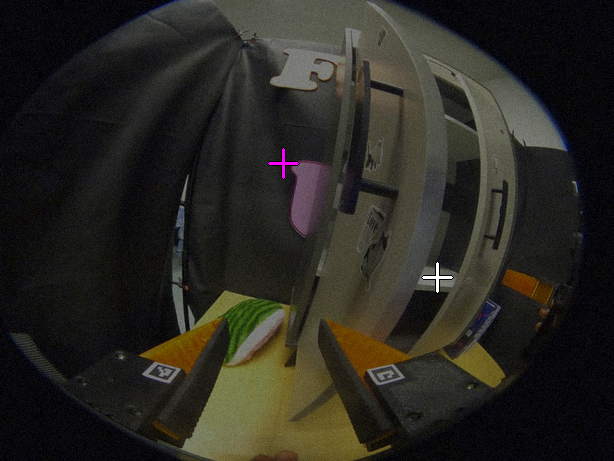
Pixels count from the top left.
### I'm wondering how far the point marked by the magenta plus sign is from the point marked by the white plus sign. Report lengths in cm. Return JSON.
{"value_cm": 59.3}

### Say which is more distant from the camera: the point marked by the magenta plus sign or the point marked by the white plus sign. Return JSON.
{"value": "point marked by the magenta plus sign"}

